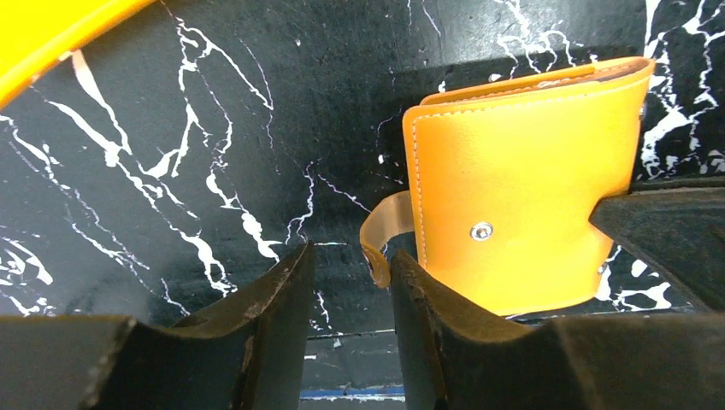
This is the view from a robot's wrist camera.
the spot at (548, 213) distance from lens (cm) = 13.7
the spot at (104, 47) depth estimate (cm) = 13.0
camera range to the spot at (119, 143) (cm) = 15.4
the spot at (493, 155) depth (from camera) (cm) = 12.2
